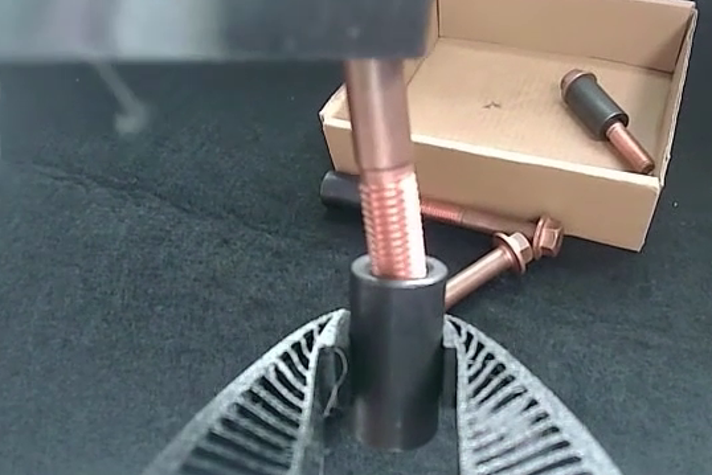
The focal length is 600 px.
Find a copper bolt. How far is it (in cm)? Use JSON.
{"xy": [377, 98], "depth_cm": 10.3}
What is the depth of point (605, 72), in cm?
36.5
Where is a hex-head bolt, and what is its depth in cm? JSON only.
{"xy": [586, 98], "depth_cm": 32.2}
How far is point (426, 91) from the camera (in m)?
0.365
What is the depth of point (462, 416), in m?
0.100
